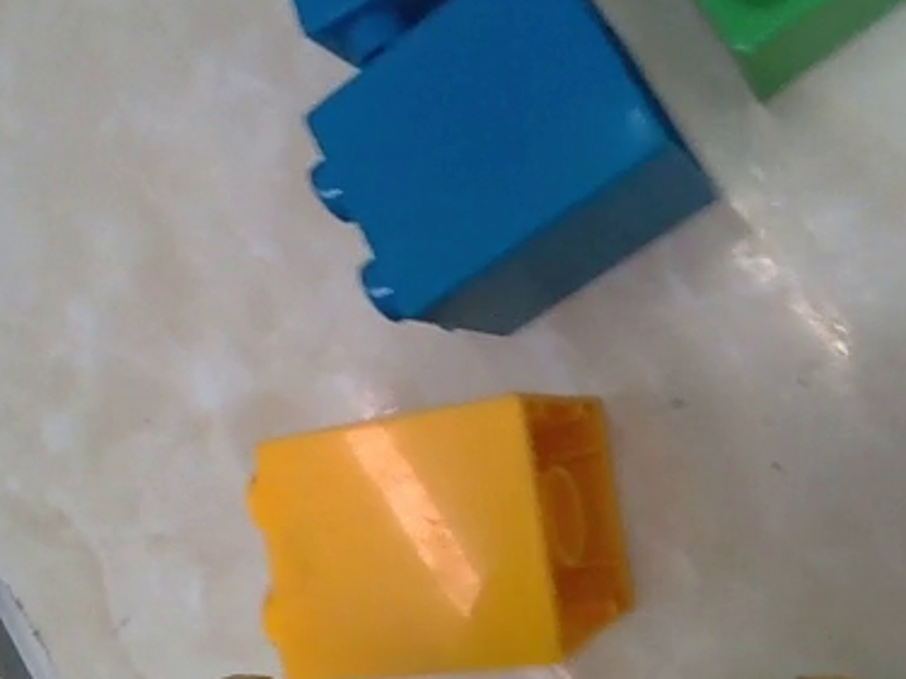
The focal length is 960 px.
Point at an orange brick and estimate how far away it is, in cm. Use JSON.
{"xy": [436, 537], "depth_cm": 11.3}
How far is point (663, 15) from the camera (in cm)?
13.9
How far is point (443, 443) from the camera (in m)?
0.114
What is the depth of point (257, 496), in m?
0.124
